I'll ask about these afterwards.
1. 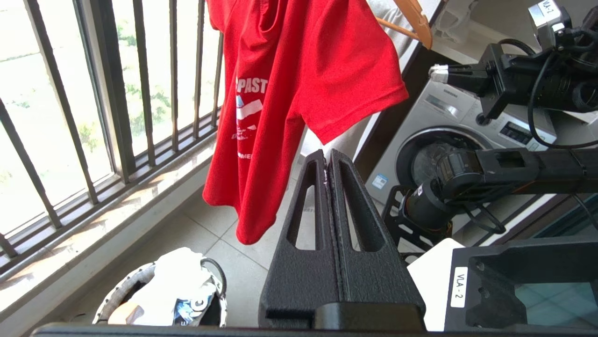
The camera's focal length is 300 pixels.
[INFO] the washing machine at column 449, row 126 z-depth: 137.9 centimeters
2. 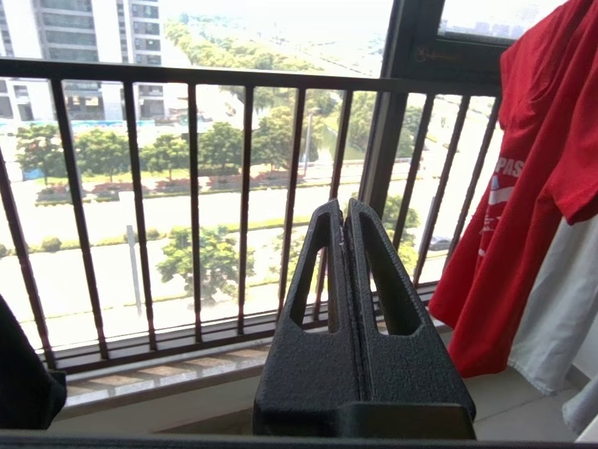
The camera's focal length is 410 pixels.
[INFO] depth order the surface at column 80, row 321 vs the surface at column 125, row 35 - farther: the surface at column 80, row 321
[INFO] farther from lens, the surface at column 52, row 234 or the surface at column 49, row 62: the surface at column 52, row 234
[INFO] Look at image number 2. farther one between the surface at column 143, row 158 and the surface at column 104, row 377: the surface at column 104, row 377
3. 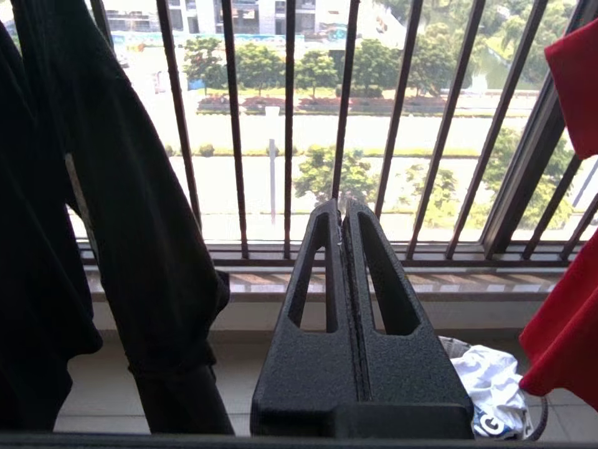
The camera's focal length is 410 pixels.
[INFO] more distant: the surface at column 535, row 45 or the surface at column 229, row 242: the surface at column 229, row 242
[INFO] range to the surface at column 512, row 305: 133.3 centimeters
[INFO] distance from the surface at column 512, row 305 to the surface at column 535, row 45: 81.0 centimeters
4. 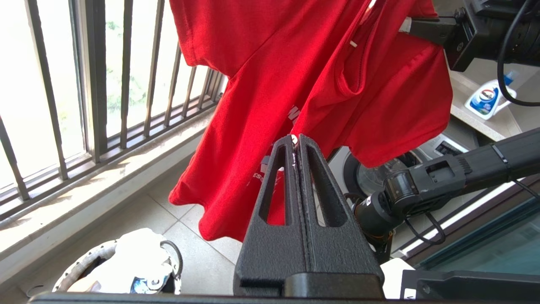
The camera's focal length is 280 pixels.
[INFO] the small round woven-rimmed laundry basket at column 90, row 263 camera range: 92.5 centimeters
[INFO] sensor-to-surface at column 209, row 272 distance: 128.8 centimeters
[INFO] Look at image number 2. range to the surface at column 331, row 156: 109.9 centimeters
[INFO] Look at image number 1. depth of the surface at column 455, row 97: 129.8 centimeters
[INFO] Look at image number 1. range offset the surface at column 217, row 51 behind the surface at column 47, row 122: 44.4 centimeters
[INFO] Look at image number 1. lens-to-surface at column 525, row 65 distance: 41.7 centimeters
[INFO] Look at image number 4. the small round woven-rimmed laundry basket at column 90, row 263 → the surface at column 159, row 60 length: 77.7 centimeters
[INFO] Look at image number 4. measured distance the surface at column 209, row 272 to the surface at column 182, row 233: 23.7 centimeters
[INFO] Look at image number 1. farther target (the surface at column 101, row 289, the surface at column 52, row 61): the surface at column 101, row 289
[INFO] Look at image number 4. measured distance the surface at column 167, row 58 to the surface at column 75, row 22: 37.7 centimeters
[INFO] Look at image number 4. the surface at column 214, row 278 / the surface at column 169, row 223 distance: 35.2 centimeters
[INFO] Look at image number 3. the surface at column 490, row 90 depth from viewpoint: 98.1 centimeters
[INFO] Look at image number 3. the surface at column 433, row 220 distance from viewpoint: 125.2 centimeters
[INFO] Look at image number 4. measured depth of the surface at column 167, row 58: 112.7 centimeters
